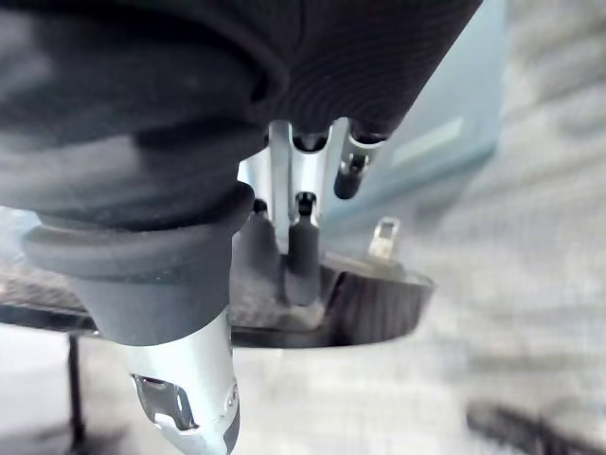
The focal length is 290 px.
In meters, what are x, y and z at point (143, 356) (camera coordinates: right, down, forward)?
(-0.036, 0.028, 0.069)

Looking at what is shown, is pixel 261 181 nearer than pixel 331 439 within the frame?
Yes

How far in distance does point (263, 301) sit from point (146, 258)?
8.8cm

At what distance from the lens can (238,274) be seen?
4.77 inches

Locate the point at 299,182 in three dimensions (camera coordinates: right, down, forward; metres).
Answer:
(0.002, -0.023, 0.116)

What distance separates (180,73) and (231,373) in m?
0.082

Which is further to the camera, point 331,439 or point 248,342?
point 331,439

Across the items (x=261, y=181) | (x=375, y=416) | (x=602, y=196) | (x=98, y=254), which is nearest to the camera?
(x=98, y=254)

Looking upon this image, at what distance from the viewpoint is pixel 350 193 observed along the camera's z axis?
13.8 centimetres

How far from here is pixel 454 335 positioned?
51.2cm

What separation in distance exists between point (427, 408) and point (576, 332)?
26.7 cm

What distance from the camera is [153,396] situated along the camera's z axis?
0.078 meters

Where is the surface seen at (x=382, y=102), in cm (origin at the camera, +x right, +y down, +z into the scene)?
(2.3, -3.5, 7.4)

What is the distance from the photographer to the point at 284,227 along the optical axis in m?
0.128

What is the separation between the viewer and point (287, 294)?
136 millimetres

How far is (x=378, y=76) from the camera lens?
6.4cm

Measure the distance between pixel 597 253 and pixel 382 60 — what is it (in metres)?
0.564

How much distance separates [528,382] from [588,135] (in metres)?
0.401

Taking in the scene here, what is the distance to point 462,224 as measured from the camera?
0.526 m

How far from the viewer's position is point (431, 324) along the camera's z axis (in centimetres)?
53.5

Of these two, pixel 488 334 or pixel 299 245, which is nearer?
pixel 299 245

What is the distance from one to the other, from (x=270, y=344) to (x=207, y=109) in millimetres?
131

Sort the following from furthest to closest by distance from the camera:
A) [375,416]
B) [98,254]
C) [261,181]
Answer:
[375,416] > [261,181] > [98,254]
